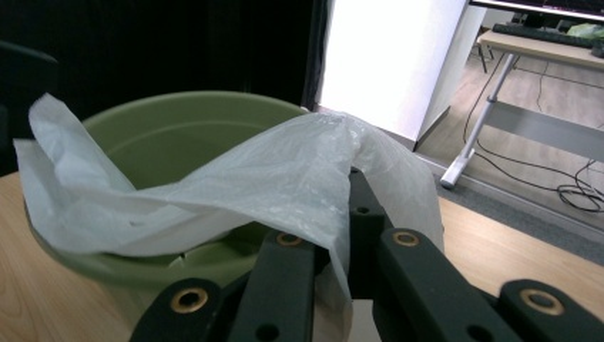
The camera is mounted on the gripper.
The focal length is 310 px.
How far from the camera would you say the spot at pixel (503, 113) is?
Close to 5.3 feet.

How far from the camera would you say the spot at pixel (251, 73) is?
Close to 5.4 feet.

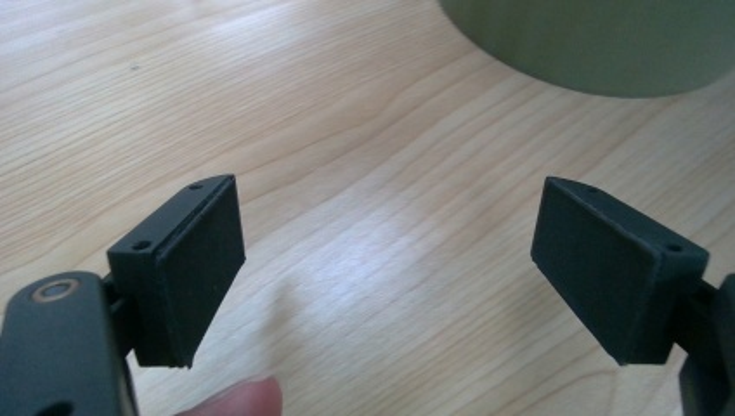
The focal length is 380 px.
How far from the camera would you say the spot at pixel (283, 73) is?
Close to 0.6 feet.

How far from the camera would you say the spot at pixel (715, 129) is?
Close to 0.5 feet.

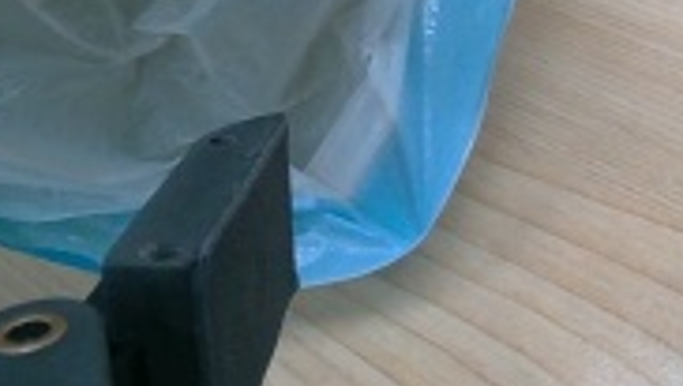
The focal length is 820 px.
How far from the camera would you say the spot at pixel (388, 294) is?
Close to 0.6 feet.

How far from the camera would you say the spot at pixel (80, 335) is?
Close to 0.2 feet.

